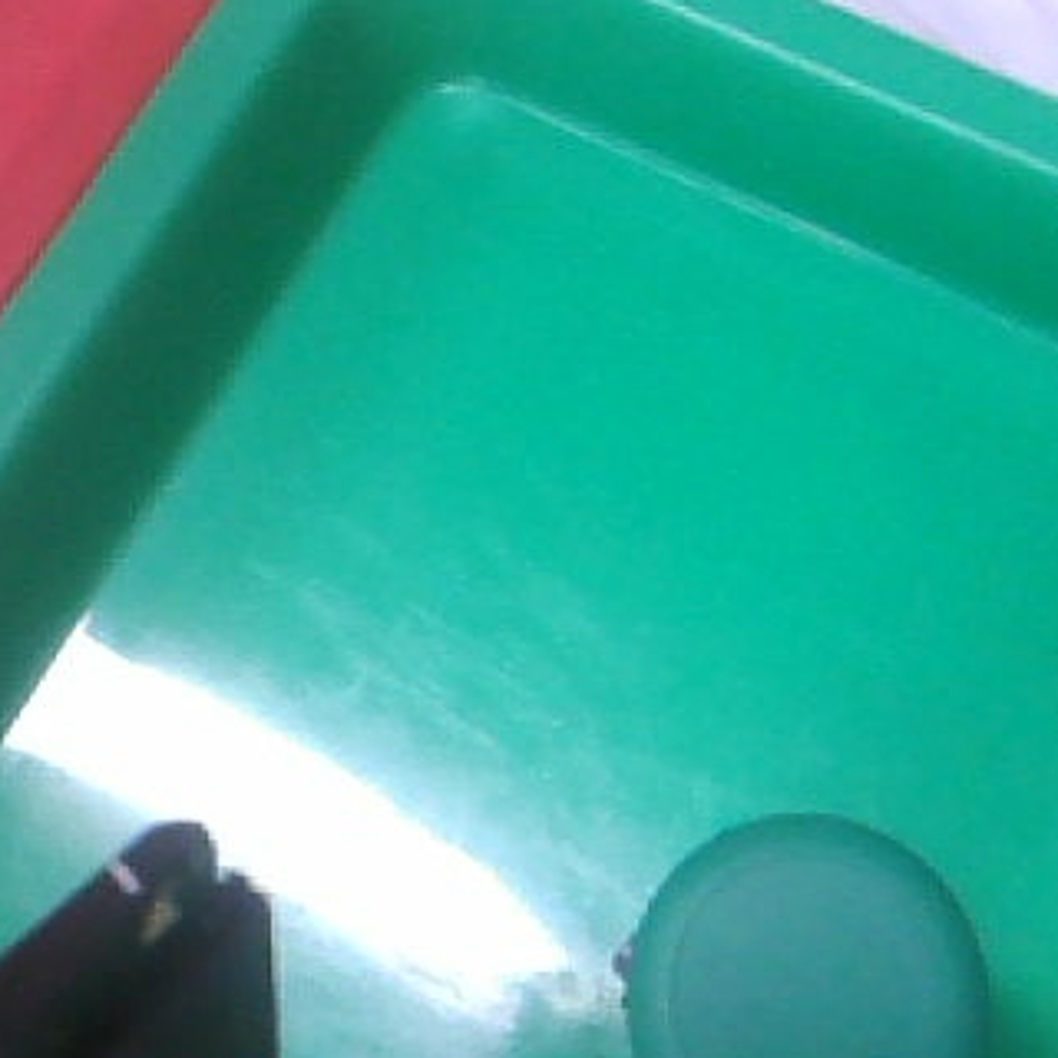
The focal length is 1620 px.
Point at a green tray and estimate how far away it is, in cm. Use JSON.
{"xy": [586, 408], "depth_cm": 27.1}
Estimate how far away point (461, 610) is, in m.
0.260
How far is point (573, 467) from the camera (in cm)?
26.8
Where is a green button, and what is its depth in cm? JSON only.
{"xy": [808, 983], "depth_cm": 17.0}
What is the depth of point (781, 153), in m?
0.272
